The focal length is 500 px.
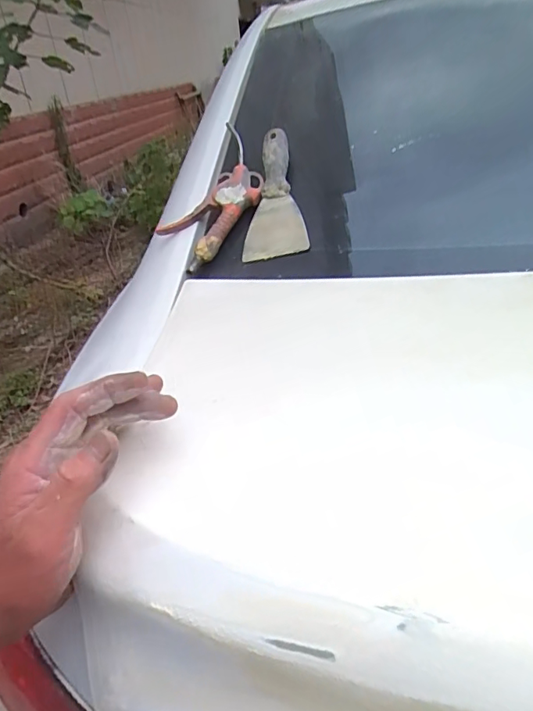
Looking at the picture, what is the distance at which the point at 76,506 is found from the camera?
0.827 feet

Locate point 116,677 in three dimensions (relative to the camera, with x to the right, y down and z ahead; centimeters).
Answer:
(-8.4, 18.0, 28.1)

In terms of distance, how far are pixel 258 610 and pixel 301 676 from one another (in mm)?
31

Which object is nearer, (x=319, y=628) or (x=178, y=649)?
(x=319, y=628)

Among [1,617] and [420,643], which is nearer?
[420,643]

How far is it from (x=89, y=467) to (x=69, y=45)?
7.773 ft

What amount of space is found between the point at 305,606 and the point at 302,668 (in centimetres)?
2.4

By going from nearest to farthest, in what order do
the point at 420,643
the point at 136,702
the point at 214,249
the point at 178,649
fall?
1. the point at 420,643
2. the point at 178,649
3. the point at 136,702
4. the point at 214,249

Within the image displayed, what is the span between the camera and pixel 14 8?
5.730 feet

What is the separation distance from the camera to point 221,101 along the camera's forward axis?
0.779m

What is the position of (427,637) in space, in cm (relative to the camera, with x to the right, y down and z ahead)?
(6.3, 10.9, 19.5)

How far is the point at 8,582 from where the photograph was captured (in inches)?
9.82

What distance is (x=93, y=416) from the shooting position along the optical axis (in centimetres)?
29.4

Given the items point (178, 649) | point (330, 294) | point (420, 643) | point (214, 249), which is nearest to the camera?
point (420, 643)

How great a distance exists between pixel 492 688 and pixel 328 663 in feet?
0.202

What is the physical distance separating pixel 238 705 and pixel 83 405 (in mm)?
170

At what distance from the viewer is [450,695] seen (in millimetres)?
188

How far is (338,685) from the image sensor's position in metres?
0.205

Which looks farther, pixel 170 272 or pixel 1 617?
pixel 170 272

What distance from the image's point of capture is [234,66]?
0.856m

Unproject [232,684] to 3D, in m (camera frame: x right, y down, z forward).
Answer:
(-0.016, 0.154, 0.236)

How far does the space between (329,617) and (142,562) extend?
4.15 inches

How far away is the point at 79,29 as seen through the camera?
1906 millimetres
